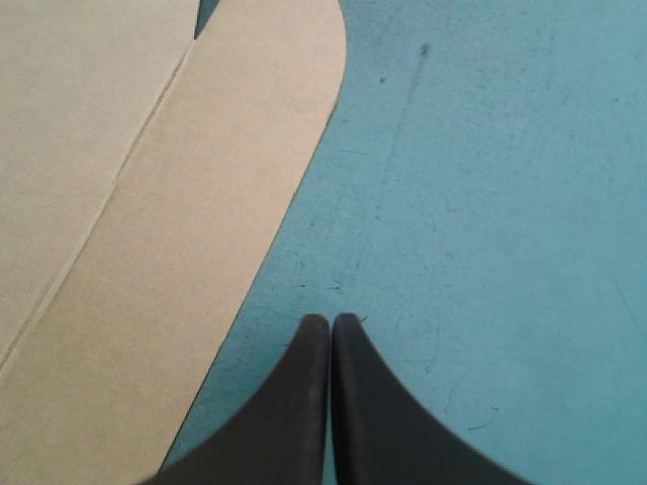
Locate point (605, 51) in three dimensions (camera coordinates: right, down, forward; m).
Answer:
(0.194, -0.115, 0.346)

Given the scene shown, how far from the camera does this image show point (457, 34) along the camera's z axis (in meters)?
0.34

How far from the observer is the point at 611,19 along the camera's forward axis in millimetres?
353

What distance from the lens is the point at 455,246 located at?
304mm

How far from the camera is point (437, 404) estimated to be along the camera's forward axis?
0.28 meters

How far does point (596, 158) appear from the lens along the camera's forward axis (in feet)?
1.07

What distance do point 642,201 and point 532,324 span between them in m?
0.11

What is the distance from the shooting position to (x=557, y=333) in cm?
29.5

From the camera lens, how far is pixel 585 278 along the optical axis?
30.5 cm

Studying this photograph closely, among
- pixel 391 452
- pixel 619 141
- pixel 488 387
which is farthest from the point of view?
pixel 619 141

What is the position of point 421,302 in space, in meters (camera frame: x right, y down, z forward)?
(0.058, 0.049, 0.294)

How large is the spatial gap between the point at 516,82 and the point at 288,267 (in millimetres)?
196

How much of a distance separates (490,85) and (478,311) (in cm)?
15.0

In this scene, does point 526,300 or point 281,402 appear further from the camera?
point 526,300

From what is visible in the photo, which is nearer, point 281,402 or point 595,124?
point 281,402

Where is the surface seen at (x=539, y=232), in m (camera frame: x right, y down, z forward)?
(0.134, 0.009, 0.310)

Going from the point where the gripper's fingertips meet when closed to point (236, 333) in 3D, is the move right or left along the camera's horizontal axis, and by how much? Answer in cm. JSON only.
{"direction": "left", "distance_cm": 5.0}

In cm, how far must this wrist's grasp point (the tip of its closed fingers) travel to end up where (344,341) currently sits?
2.1

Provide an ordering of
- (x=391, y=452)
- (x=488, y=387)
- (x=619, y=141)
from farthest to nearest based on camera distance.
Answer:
(x=619, y=141) → (x=488, y=387) → (x=391, y=452)

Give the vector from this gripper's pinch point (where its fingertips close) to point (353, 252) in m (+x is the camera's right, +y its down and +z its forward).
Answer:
(0.017, -0.012, 0.176)

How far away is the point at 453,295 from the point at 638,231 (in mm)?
127

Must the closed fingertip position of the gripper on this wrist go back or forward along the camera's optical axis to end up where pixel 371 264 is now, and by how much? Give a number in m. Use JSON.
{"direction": "forward", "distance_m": 0.175}

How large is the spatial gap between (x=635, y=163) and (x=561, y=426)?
0.17 metres

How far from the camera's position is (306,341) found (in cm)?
10.2

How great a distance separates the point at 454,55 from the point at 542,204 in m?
0.12

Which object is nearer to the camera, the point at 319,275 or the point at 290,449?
the point at 290,449

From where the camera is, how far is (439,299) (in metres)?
0.29
